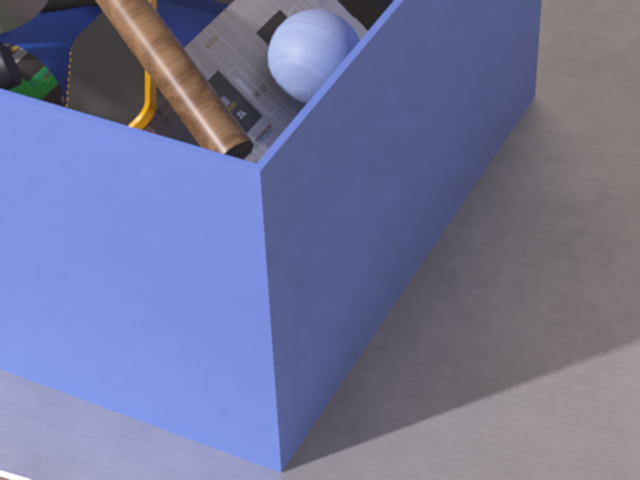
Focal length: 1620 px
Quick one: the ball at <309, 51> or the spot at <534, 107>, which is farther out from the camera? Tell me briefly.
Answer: The spot at <534, 107>.
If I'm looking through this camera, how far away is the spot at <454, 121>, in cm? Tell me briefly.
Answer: About 103.0 centimeters.
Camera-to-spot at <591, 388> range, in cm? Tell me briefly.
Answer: It's roughly 96.4 centimeters from the lens.
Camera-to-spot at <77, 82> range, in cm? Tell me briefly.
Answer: Roughly 100.3 centimeters from the viewpoint.
